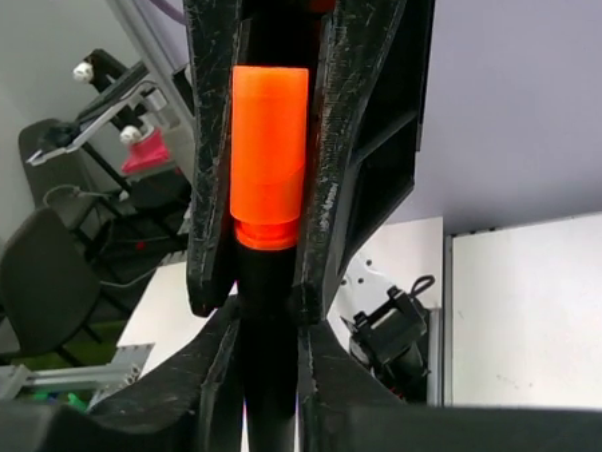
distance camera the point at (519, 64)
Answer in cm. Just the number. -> 68.4
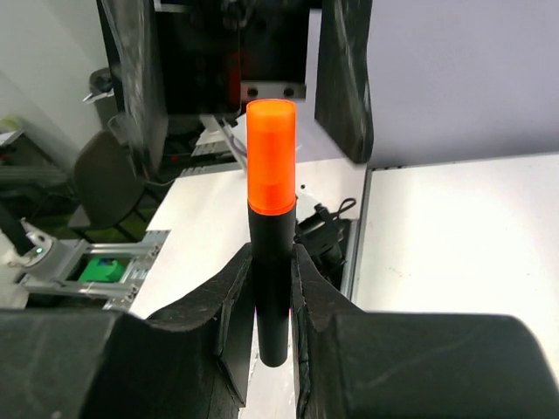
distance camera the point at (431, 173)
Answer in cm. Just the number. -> 73.3
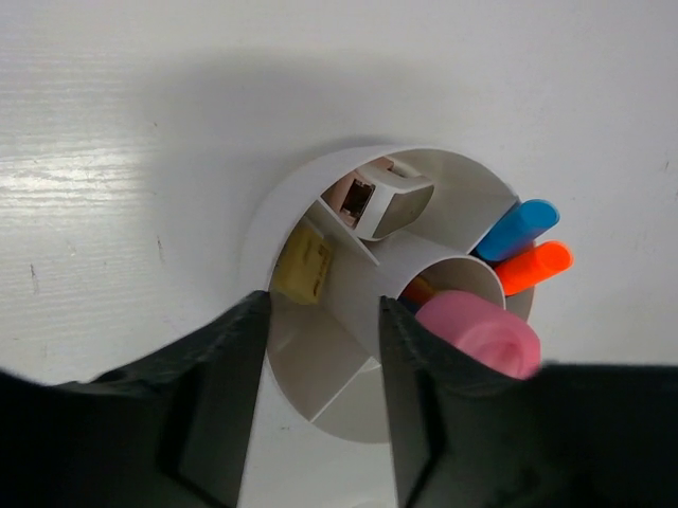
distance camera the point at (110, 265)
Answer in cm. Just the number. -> 22.9
